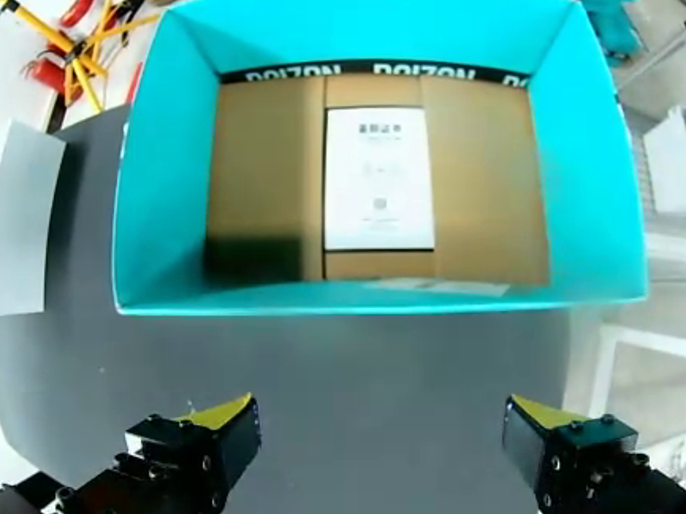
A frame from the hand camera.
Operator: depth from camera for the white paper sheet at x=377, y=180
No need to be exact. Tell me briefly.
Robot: Its depth is about 34 cm.
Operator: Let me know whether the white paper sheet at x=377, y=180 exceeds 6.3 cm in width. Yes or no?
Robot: yes
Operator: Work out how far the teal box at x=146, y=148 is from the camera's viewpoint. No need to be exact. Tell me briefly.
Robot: Looks like 21 cm.
